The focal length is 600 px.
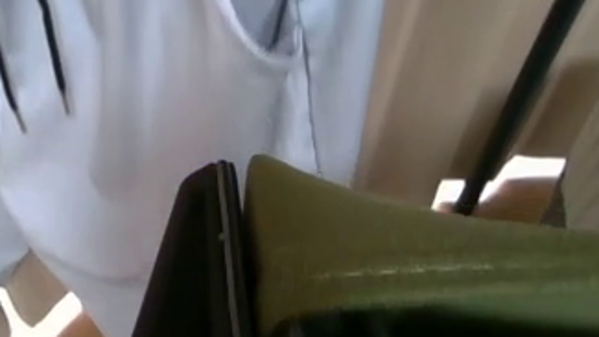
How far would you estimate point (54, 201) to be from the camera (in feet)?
1.607

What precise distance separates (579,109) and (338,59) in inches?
41.53

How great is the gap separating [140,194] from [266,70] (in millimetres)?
195

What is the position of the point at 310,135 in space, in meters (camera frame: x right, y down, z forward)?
(0.004, -0.017, 0.328)

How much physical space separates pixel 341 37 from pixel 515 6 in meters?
0.739

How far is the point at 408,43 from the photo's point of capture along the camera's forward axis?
0.907m

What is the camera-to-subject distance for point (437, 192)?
1.262m

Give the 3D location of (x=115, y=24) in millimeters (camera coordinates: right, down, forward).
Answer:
(-100, -78, 319)

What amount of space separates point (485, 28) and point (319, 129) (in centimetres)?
69.8

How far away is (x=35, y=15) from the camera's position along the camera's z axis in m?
0.358

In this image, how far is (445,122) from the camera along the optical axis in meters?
1.088

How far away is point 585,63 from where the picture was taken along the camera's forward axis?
1132 millimetres

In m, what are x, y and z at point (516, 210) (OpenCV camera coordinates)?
(0.431, 0.090, 1.326)

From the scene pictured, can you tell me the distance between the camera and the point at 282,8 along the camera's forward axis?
0.904ft

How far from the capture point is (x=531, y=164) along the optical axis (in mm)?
1316

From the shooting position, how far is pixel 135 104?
0.363m

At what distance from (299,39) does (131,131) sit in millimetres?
155

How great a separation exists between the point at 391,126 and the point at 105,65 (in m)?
0.730
